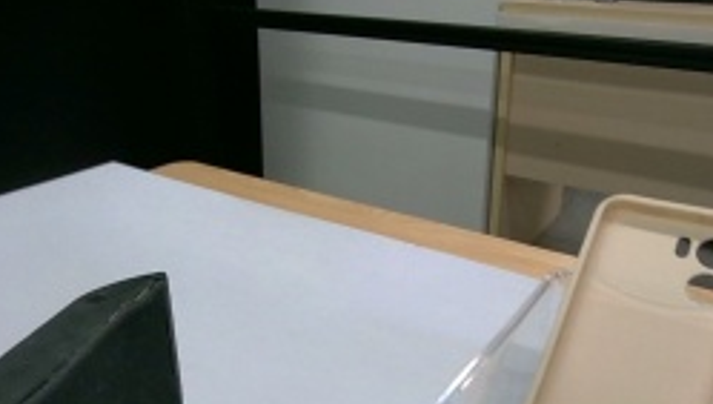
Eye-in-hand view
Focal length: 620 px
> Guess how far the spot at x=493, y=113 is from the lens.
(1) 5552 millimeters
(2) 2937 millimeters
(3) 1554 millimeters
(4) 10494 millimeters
3
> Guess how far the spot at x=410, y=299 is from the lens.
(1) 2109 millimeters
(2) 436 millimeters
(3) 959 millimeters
2
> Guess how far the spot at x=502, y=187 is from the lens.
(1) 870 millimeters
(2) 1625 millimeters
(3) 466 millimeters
2
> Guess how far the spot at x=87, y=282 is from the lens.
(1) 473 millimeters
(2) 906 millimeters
1
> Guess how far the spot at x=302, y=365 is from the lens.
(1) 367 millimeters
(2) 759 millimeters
1
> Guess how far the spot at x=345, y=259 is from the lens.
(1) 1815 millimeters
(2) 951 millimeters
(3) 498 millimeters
3
